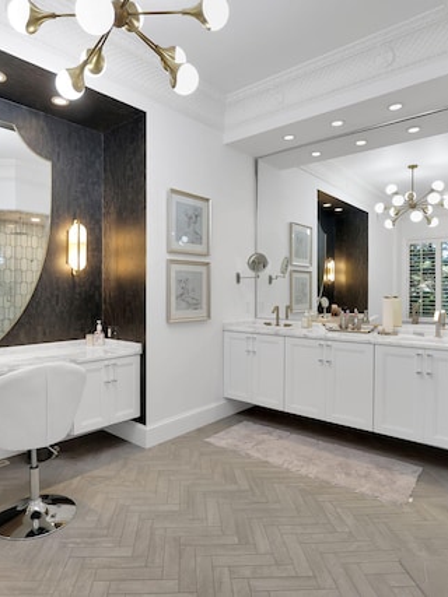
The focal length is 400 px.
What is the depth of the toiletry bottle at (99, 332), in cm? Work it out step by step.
Edges: (98, 319), (99, 346)
Actual size ~ 23.5 cm
Size in pixels = sqrt((99 - 98)**2 + (346 - 319)**2) = 27 px
Depth = focal length * actual size / size in pixels = 400 * 23.5 / 27 = 348.1 cm
